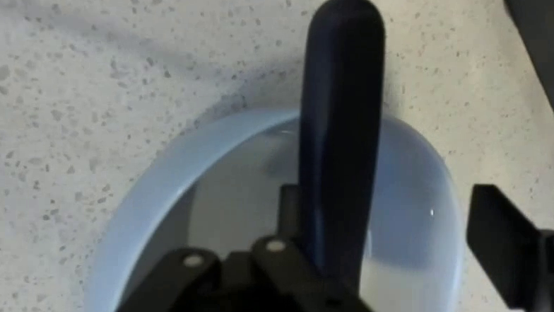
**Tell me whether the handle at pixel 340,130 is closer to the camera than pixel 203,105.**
Yes

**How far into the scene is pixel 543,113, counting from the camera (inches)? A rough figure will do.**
Around 15 in

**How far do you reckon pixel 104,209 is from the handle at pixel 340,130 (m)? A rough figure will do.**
Around 0.11 m

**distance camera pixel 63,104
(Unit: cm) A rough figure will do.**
Around 20 cm

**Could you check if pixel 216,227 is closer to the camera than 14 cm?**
No

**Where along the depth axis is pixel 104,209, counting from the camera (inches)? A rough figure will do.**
Around 9 in

